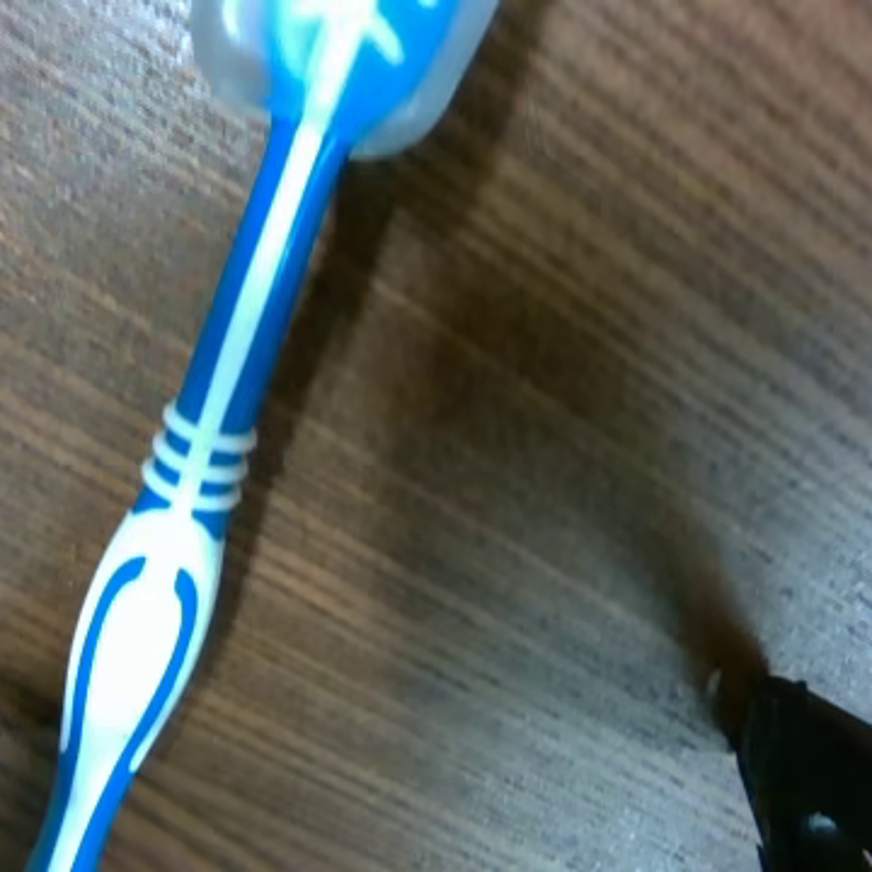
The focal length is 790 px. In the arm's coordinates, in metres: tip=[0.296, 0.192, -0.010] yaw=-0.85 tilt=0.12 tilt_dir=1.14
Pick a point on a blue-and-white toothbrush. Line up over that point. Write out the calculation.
Blue-and-white toothbrush: pixel (359, 61)
Where the gripper would land: (363, 701)
Offset right in the picture ≈ 0.000 m
Offset up in the picture ≈ 0.070 m
Picture right, in the arm's axes = (cos(yaw), sin(yaw)) = (cos(-0.85), sin(-0.85)) = (0.660, -0.751)
Picture up, in the arm's axes = (-sin(yaw), cos(yaw)) = (0.751, 0.660)
Move = offset right × picture right + offset up × picture up = 0.000 × (0.660, -0.751) + 0.070 × (0.751, 0.660) = (0.053, 0.046) m
Target = tip + move = (0.296, 0.192) + (0.053, 0.046) = (0.349, 0.238) m
Length of the move = √(0.053² + 0.046²) = 0.070 m
Lined up already (within 0.02 m)? 0.070 ≥ 0.02, so no
